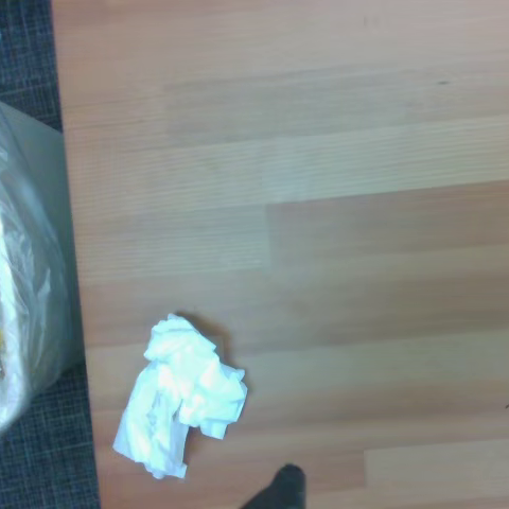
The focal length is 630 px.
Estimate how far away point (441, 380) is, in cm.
44.1
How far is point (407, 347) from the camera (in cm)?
44.1
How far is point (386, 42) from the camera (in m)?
0.443
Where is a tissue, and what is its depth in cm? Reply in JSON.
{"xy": [179, 396], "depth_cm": 42.7}
